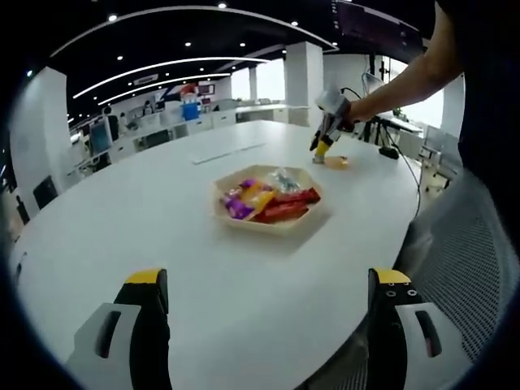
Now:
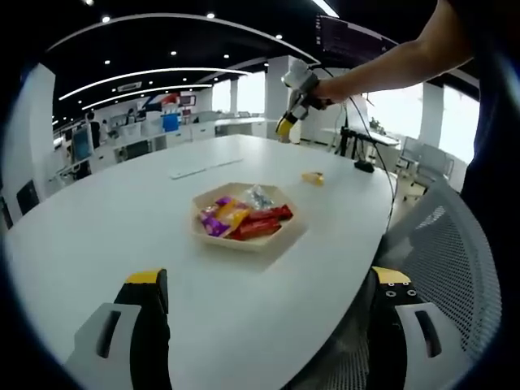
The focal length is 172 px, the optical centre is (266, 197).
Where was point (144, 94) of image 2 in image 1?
[161, 86]
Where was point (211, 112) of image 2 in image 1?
[231, 100]
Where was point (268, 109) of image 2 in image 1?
[288, 95]
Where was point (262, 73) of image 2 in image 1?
[281, 60]
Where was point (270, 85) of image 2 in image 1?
[289, 72]
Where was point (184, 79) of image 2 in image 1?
[201, 69]
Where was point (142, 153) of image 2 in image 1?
[162, 141]
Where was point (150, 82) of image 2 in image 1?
[167, 74]
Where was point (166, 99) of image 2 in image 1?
[185, 89]
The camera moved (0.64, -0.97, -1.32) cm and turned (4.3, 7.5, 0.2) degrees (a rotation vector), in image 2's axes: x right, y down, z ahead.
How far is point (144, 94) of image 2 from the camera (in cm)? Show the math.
Same point in image 1: (161, 86)
Lens distortion: too large to triangulate
Depth by eye ≈ 461.2 cm
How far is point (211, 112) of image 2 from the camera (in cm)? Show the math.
Same point in image 1: (231, 100)
Lens distortion: too large to triangulate
Depth by eye ≈ 356.7 cm
